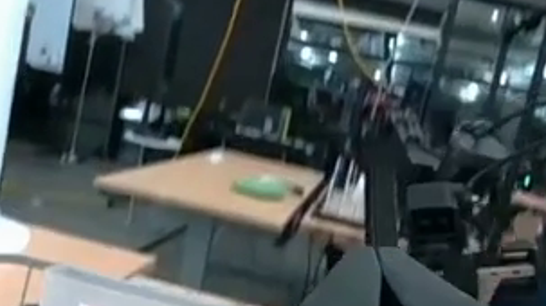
Prompt: What distance separates the surface at (74, 92) from the camera, in m? Round it. Just the number.
Response: 4.6

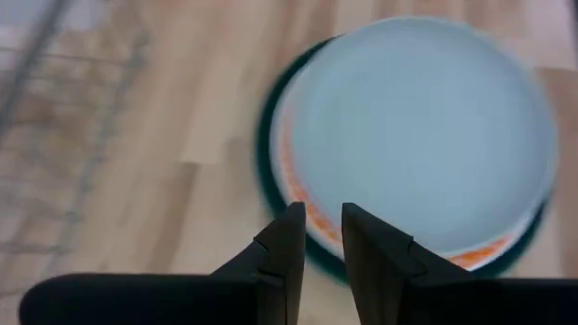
Prompt: What distance separates the surface at (205, 219) from the camera, in m? Round it. Just the number.
Response: 0.3

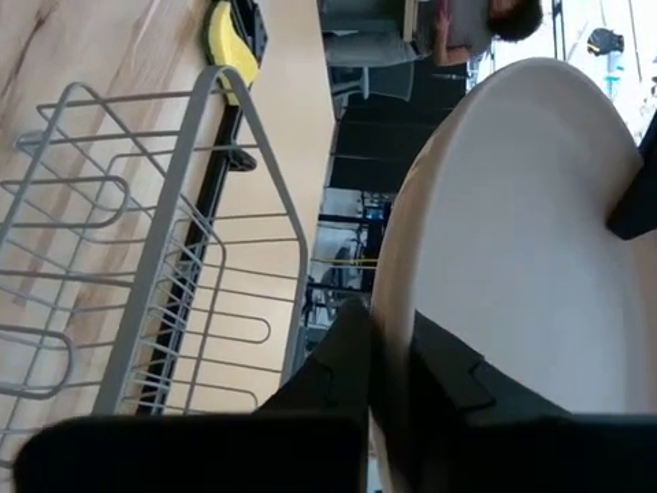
Prompt: What distance separates the surface at (319, 89) from the camera, in m? Round it. Just the number.
Response: 1.2

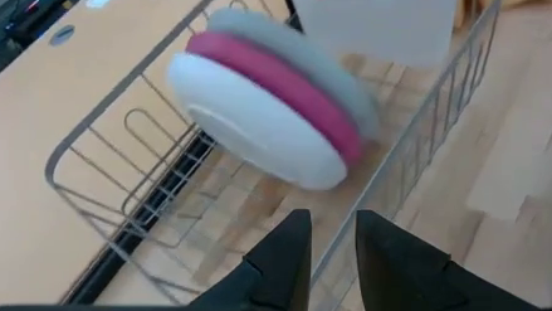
Prompt: What distance separates the surface at (242, 243) from the camera, in m? Round it. Just the number.
Response: 0.4

